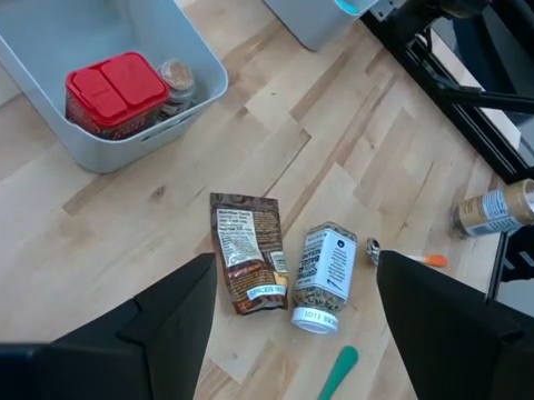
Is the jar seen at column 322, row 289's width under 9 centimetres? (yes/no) Yes
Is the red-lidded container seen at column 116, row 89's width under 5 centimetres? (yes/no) No
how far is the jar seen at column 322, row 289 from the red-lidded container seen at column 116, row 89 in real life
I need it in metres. About 0.247 metres
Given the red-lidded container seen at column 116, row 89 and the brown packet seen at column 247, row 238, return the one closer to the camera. The red-lidded container
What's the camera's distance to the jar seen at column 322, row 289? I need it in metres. About 0.346 metres
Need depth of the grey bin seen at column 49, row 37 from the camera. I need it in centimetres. About 33.6 centimetres
